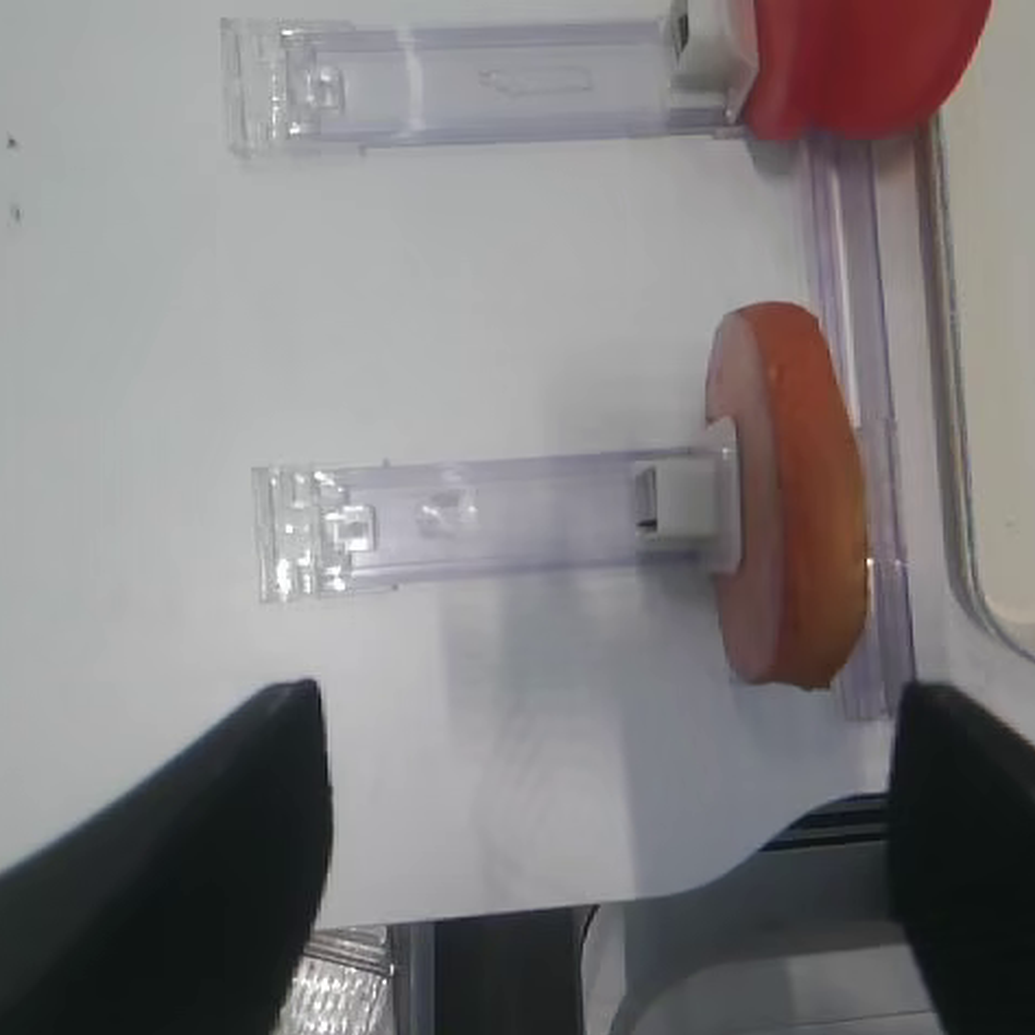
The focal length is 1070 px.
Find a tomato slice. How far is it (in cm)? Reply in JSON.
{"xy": [850, 66], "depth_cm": 26.8}
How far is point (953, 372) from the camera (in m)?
0.323
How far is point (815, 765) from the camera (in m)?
0.317
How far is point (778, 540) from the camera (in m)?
0.227
